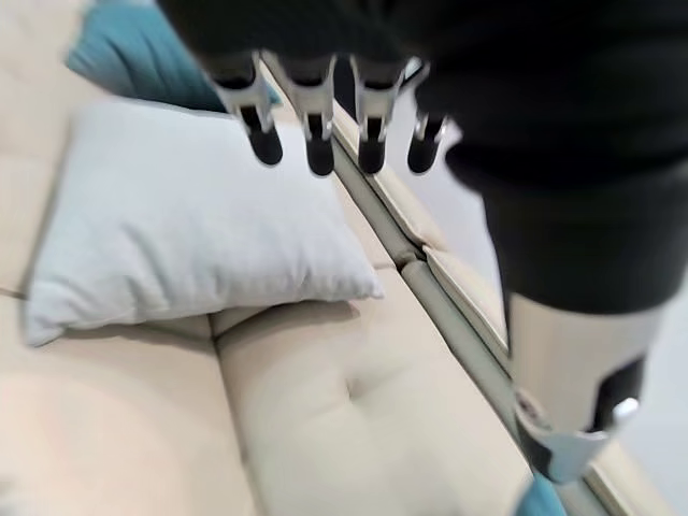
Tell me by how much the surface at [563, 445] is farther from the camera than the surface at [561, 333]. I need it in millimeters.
25

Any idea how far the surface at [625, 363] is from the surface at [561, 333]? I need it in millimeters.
16

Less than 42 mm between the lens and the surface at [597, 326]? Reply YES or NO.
NO

